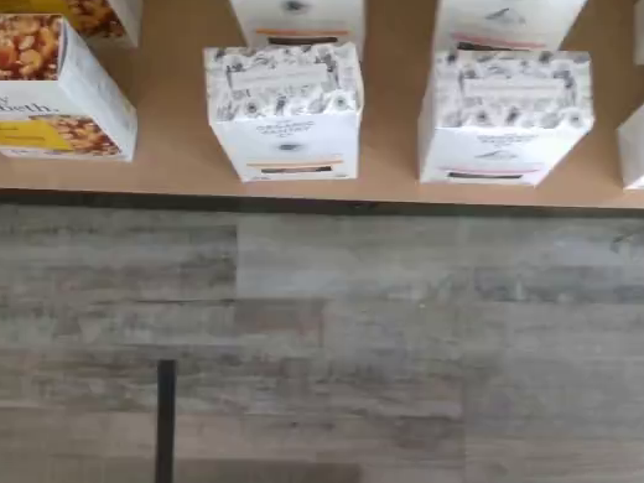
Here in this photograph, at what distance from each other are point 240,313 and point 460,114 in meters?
0.352

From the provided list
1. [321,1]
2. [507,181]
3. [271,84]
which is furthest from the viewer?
[507,181]

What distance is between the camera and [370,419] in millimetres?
788

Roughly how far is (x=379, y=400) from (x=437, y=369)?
0.231 feet

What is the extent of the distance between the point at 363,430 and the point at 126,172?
366 millimetres

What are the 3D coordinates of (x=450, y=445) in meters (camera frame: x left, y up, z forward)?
(-0.134, -0.212, 0.778)

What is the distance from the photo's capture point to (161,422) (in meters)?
0.799

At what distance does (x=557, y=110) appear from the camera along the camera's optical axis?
0.585 m

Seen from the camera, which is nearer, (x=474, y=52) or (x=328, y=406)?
(x=474, y=52)

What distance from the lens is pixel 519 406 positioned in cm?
78.2

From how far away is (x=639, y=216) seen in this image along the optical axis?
0.803 m

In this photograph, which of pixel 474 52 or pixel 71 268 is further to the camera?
pixel 71 268

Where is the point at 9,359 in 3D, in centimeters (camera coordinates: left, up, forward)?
(34.1, -12.9, 82.1)

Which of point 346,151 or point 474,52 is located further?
point 346,151

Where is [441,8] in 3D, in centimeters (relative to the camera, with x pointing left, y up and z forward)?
(-10.9, 21.3, 68.6)

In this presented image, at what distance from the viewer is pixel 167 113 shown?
790mm

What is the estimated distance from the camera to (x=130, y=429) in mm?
799

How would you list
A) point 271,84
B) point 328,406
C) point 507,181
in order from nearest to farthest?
point 271,84
point 507,181
point 328,406

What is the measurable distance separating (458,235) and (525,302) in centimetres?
10.1

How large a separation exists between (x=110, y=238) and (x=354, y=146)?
0.328m

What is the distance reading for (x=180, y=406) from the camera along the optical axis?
0.801m

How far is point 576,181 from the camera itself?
2.487ft

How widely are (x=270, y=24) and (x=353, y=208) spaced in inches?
8.18
